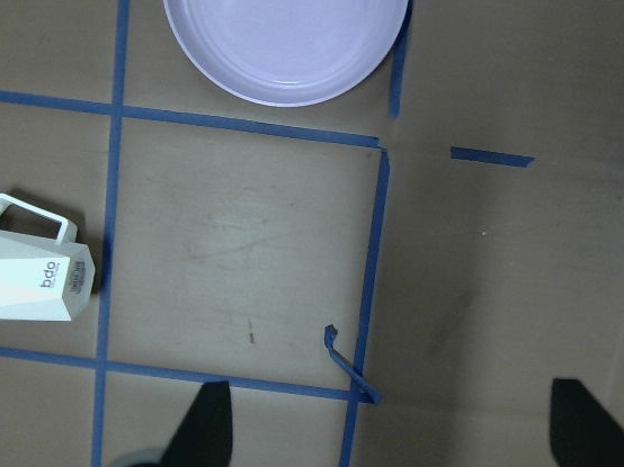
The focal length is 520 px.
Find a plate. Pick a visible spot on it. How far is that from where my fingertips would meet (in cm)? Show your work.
Where the fingertips would meet: at (393, 385), depth: about 16.0 cm
Plate: at (285, 11), depth: about 44.1 cm
Ahead = object depth - fingertip depth = 44.1 - 16.0 = 28.1 cm
Right of the fingertips: about -7.1 cm
Down from the fingertips: about -21.5 cm
Total distance = sqrt(ahead^2 + right^2 + down^2) = sqrt(28.1^2 + (-7.1)^2 + (-21.5)^2) = 36.1 cm
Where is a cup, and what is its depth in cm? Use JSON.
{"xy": [35, 277], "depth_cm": 41.5}
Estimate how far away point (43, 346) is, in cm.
49.0
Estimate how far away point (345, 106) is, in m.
0.456
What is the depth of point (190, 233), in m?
0.474
